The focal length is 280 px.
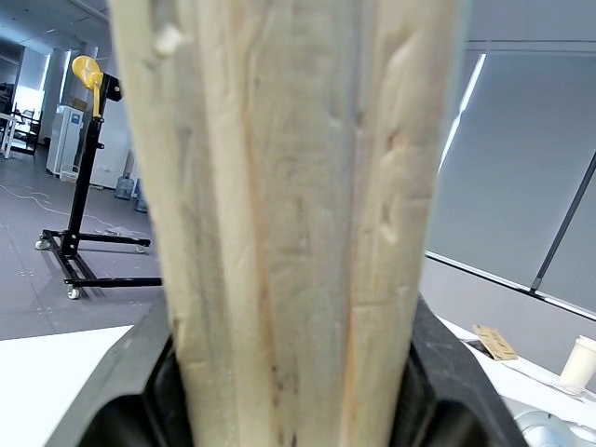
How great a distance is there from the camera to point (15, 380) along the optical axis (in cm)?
31.3

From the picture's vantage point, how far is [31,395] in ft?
1.001

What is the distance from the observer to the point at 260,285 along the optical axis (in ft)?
0.189

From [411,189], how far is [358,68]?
0.022 metres

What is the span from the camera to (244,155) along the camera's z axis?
0.163ft

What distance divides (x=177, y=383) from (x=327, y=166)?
5.6 cm

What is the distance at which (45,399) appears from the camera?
12.12 inches

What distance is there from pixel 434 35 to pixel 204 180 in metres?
0.045

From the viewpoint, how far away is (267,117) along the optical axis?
4.8 cm

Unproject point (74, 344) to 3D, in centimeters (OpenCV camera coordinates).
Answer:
(-31.4, 14.1, 39.7)

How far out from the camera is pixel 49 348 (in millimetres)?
375

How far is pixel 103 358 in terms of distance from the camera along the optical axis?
62mm

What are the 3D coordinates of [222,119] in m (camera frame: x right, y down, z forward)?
(-0.013, -0.021, 0.048)

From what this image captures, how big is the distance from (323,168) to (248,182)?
0.014 meters

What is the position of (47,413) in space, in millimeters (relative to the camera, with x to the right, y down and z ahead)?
(-265, 179, 295)

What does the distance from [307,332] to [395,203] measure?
0.032 metres

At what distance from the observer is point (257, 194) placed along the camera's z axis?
0.052m
